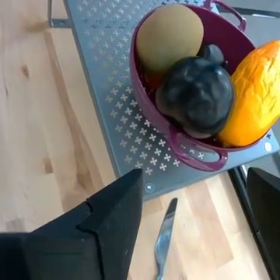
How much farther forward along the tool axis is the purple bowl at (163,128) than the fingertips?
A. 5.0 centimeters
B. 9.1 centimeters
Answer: B
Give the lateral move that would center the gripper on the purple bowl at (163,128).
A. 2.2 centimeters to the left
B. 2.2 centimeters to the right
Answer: A
